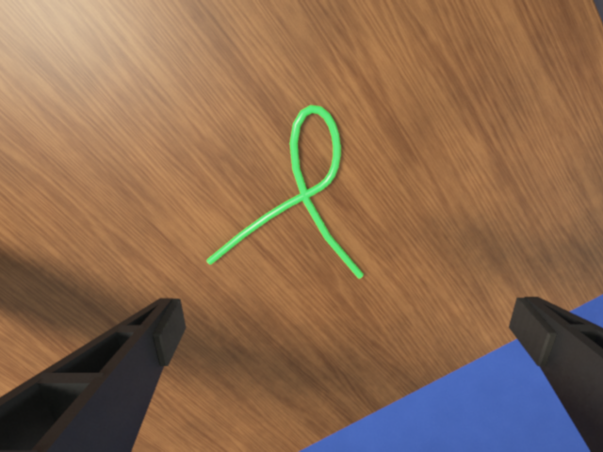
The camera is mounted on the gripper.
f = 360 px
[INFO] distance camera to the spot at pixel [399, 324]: 33.9 cm
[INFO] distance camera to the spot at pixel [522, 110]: 26.1 cm
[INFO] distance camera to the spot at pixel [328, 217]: 29.8 cm
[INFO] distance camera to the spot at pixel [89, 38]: 24.9 cm
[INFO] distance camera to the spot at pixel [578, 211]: 29.0 cm
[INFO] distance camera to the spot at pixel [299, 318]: 33.9 cm
